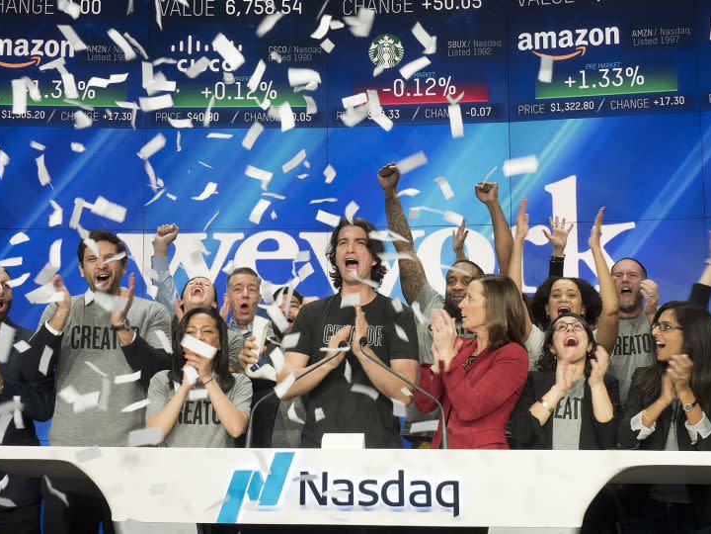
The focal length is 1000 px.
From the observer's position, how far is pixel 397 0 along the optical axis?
6118mm

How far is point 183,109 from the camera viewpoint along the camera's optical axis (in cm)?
610

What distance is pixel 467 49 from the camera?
19.8 feet

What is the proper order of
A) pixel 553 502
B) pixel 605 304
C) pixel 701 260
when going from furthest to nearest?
pixel 701 260 → pixel 605 304 → pixel 553 502

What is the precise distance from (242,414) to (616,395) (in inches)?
52.8

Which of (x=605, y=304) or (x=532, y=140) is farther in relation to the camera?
(x=532, y=140)

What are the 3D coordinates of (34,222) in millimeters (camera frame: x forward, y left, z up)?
(5918, 1898, 265)

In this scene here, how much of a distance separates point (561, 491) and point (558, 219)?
11.9 ft

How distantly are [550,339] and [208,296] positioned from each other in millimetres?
1575

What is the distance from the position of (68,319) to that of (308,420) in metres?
1.17

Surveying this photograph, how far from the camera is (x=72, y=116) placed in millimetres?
6040

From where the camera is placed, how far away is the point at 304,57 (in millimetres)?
6117

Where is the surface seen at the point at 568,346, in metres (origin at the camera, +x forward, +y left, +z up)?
(3.43, -0.73, -0.27)

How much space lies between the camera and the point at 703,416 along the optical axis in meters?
3.31

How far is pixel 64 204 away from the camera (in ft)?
19.4

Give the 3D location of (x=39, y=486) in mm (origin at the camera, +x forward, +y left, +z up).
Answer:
(3754, 1185, -819)

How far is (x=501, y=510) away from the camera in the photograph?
2370 mm

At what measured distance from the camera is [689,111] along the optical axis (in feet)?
19.0

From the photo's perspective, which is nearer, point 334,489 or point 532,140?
point 334,489

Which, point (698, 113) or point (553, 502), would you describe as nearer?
point (553, 502)

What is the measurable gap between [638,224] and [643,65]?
95 cm

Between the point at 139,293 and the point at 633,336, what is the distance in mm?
2895

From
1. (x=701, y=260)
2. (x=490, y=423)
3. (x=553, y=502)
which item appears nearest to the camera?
(x=553, y=502)
